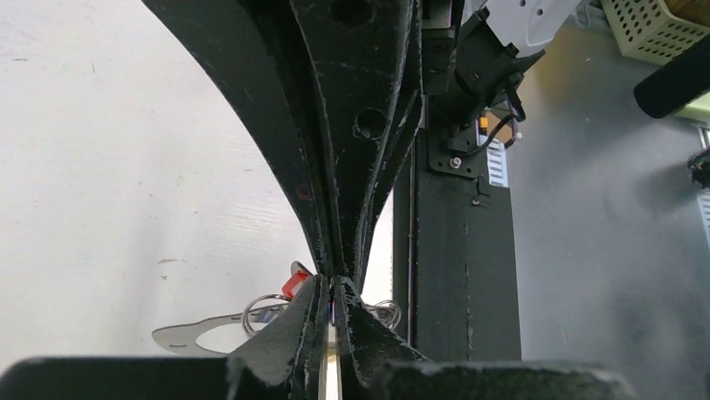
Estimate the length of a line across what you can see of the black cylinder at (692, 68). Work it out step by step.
True size: about 6.7 cm
Opposite edges: (682, 53), (707, 91)
Apparent size = sqrt((707 - 682)^2 + (91 - 53)^2) = 45 px
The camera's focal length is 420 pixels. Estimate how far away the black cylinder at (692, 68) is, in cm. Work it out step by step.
Distance = focal length * true size / apparent size = 420 * 6.7 / 45 = 62.5 cm
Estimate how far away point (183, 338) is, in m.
0.384
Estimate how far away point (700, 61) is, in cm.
58.3
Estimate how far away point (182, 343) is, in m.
0.382
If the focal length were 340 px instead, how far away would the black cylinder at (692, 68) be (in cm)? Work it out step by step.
Distance = focal length * true size / apparent size = 340 * 6.7 / 45 = 50.6 cm
